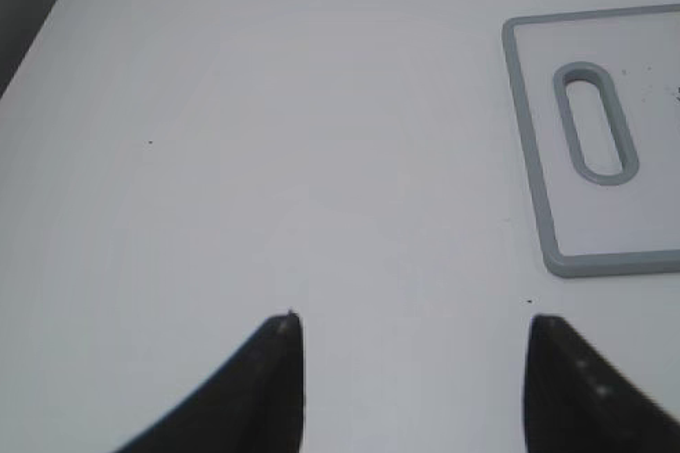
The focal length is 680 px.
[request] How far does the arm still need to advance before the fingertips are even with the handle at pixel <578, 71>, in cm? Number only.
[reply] 37.9
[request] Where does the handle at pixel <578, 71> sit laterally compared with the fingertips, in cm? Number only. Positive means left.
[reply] -12.1
